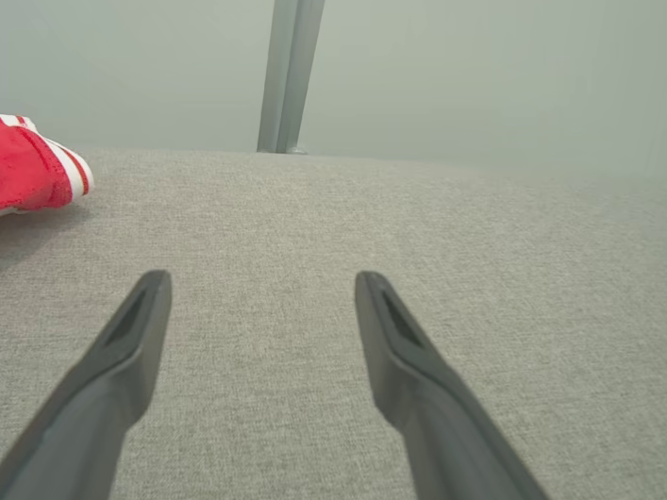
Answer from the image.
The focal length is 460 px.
Measured from the camera, the point at (x=115, y=353) is 0.078 meters away.
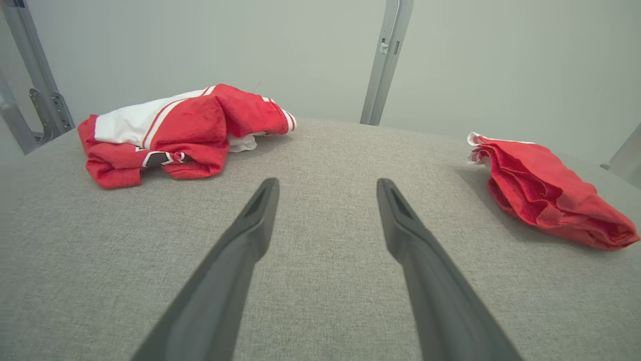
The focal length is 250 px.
Measured from the camera, the point at (x=201, y=204) is 0.232 meters away.
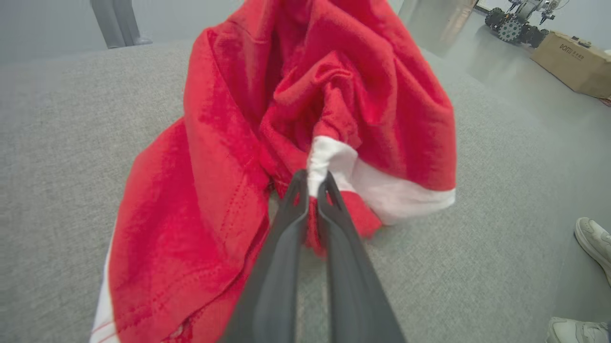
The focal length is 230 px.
Measured from the camera, the point at (x=500, y=109) is 0.301 meters away.
